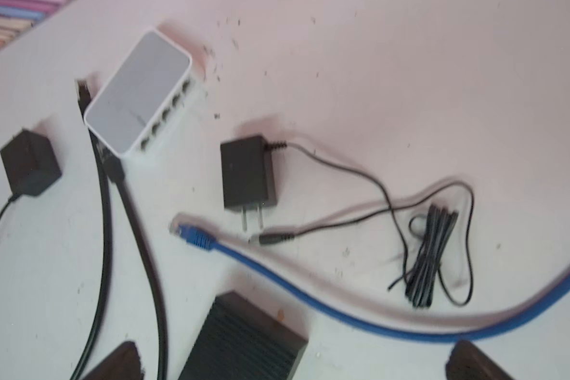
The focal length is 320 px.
If you kept only the pixel columns with index below width / 2, would the white switch at pixel (x=141, y=96) still be visible?
=> yes
In photo terms, if a rope tied to the white switch at pixel (x=141, y=96) is pulled rightwards, does the white switch at pixel (x=141, y=96) move toward the centre or away from the centre?
=> toward the centre
